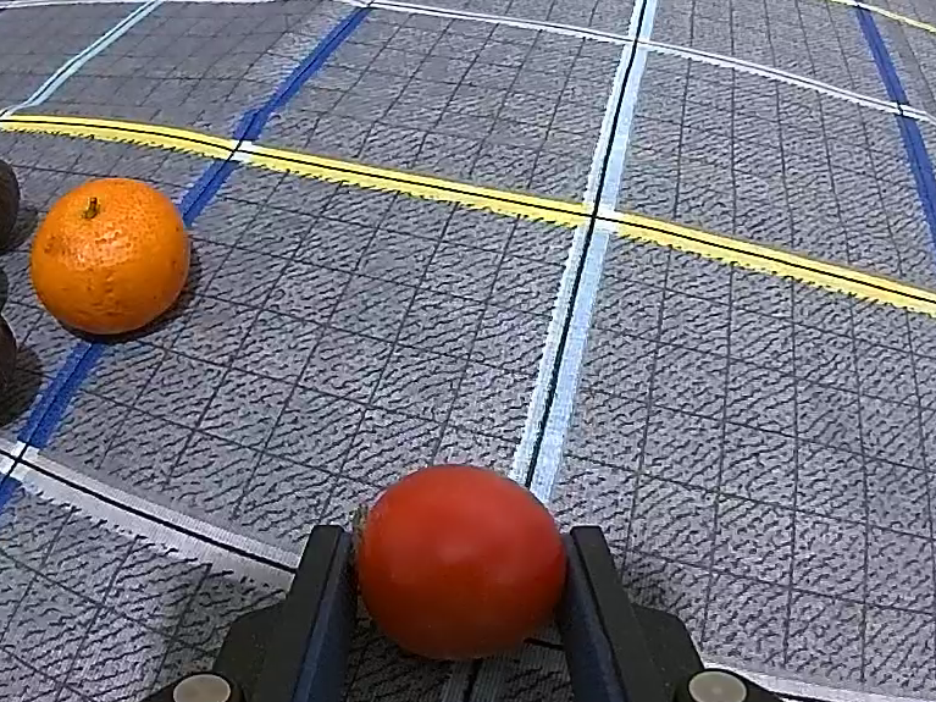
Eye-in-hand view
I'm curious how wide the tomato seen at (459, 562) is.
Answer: 3.1 centimetres
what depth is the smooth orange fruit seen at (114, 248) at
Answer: 14.7 centimetres
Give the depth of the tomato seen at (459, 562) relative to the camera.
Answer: 10.2 centimetres
